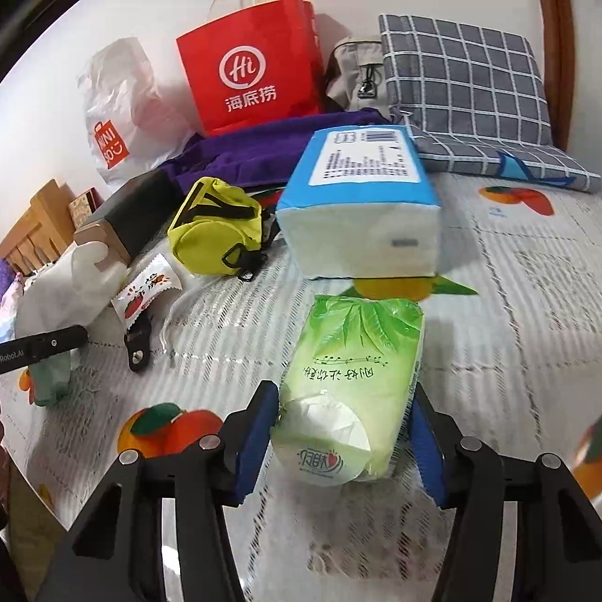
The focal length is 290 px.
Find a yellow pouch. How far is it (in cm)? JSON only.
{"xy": [215, 235], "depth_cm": 17.8}
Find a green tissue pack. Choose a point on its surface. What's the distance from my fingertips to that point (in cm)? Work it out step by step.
Where the fingertips would meet: pixel (342, 393), depth ≈ 12.9 cm
Green tissue pack: pixel (348, 383), depth ≈ 10.8 cm
Ahead = object depth - fingertip depth = 10.8 - 12.9 = -2.1 cm
Right of the fingertips ≈ 0.2 cm
Down from the fingertips ≈ -1.0 cm
Total distance = sqrt(ahead^2 + right^2 + down^2) = sqrt((-2.1)^2 + 0.2^2 + (-1.0)^2) = 2.3 cm
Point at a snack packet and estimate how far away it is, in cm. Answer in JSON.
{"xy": [158, 277], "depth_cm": 20.0}
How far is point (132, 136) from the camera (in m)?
0.34
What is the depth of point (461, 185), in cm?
24.8
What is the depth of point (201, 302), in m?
0.19
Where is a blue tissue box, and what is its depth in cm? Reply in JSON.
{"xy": [359, 210], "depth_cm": 14.1}
